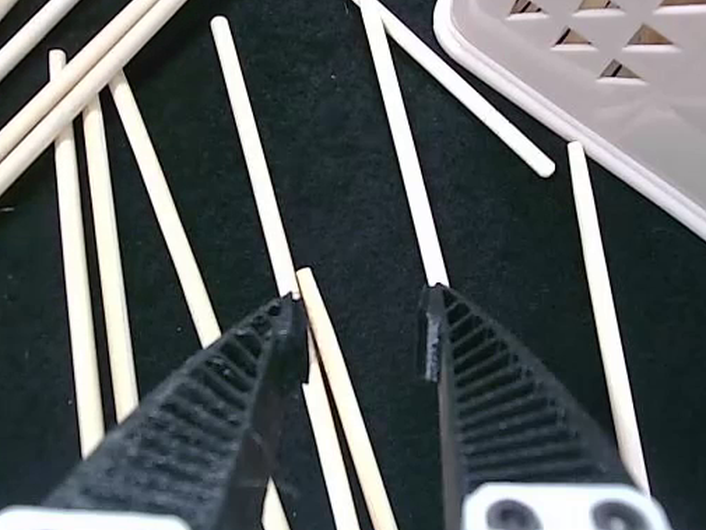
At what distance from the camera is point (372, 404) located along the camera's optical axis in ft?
0.568

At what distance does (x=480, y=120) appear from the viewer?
7.79 inches

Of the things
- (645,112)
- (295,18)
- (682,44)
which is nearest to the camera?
(682,44)

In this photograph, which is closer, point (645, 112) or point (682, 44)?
point (682, 44)

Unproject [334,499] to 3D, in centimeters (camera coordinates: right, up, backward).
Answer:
(-0.5, -6.0, -16.6)

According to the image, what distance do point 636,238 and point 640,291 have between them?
16 mm

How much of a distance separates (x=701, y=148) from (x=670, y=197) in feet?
0.080

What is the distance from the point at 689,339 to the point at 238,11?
17.0 cm

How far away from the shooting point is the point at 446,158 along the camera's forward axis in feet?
0.636

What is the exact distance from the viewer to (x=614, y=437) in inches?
6.91

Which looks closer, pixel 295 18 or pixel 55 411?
pixel 55 411

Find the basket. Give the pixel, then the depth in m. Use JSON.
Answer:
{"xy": [657, 70], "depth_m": 0.158}

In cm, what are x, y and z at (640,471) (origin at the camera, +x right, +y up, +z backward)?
(7.7, -5.5, -17.3)

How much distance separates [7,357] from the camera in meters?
0.170

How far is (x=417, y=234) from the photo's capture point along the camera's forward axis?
0.614ft

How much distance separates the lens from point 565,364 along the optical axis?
0.180m

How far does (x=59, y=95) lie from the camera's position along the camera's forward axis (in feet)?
0.613

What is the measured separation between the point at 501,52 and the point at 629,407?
0.360 feet
